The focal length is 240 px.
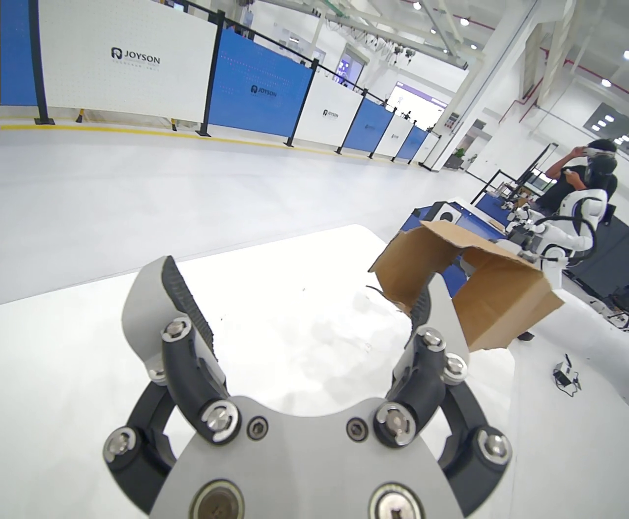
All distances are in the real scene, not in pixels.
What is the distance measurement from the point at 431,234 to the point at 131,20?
2924 mm

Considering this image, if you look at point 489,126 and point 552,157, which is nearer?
point 552,157

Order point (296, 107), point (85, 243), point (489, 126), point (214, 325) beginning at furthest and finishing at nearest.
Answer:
point (489, 126)
point (296, 107)
point (85, 243)
point (214, 325)

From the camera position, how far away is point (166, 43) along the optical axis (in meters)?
1.98

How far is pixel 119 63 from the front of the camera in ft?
6.06

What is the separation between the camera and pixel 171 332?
3.21 inches

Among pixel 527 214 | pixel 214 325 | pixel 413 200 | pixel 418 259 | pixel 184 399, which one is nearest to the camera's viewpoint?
pixel 184 399

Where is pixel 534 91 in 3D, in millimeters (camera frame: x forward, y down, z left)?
(4676, -3885, -5100)

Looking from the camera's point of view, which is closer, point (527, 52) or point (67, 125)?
point (67, 125)

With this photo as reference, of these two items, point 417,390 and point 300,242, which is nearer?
point 417,390

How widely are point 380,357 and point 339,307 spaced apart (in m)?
0.12

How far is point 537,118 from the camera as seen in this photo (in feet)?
15.70

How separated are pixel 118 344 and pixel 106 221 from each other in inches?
54.67

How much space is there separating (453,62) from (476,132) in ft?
6.21

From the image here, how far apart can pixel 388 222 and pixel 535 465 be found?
2461 mm

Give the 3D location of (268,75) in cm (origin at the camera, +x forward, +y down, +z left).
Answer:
(285.1, -238.3, 47.4)

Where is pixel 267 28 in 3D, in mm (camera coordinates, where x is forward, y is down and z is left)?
(3498, -3755, 607)

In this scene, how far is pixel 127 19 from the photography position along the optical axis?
167.6 cm

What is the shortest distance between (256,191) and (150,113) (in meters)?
1.41

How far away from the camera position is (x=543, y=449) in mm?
1325

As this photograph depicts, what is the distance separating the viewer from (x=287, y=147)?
143.76 inches

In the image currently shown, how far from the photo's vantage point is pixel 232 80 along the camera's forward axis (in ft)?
8.64

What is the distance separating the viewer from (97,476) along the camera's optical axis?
193mm
